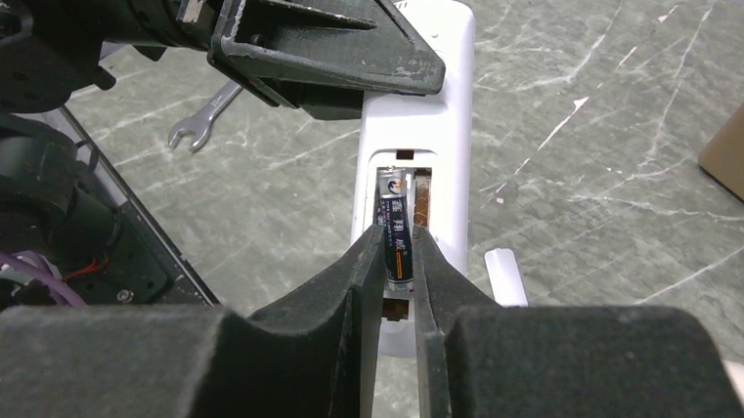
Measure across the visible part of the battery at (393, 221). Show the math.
True size: about 4.2 cm
Edge pixels: (388, 168), (399, 285)
Size in the image = sqrt((399 - 388)^2 + (285 - 168)^2) = 118 px
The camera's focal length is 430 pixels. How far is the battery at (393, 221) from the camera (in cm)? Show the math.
Depth = focal length * true size / size in the image = 430 * 4.2 / 118 = 15.3 cm
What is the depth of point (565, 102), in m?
0.487
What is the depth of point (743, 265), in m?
0.383
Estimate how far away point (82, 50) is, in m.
0.218
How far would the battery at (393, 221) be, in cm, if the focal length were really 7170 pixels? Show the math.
Depth = focal length * true size / size in the image = 7170 * 4.2 / 118 = 255.2 cm
